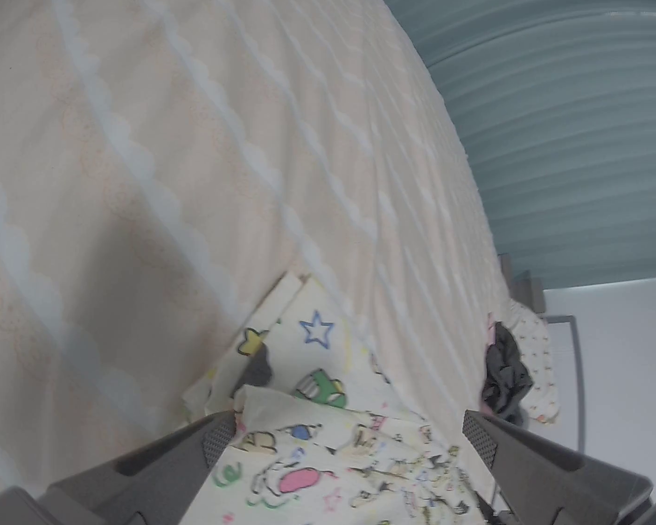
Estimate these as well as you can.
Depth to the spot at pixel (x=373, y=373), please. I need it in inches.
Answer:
7.2 in
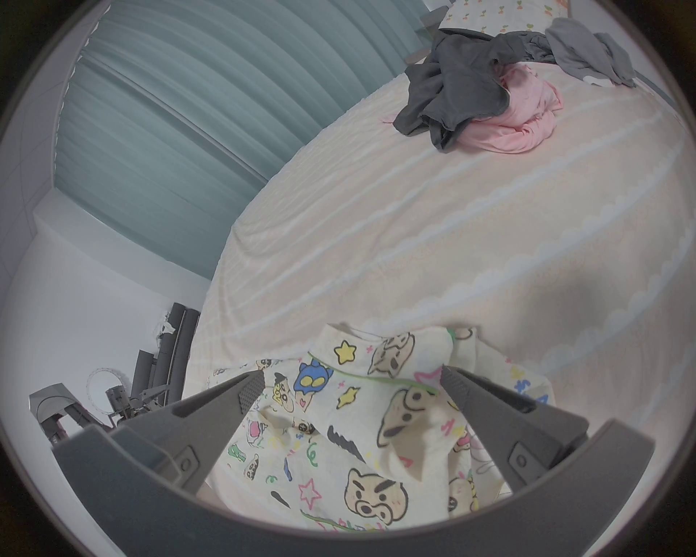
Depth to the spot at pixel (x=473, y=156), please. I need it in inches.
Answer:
7.5 in
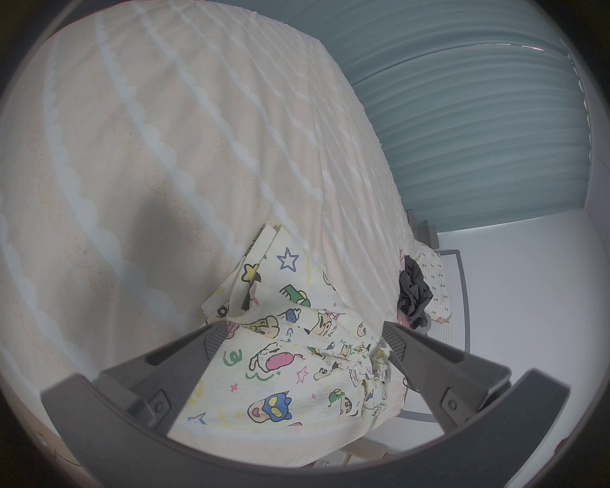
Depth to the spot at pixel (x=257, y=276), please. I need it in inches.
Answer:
5.8 in
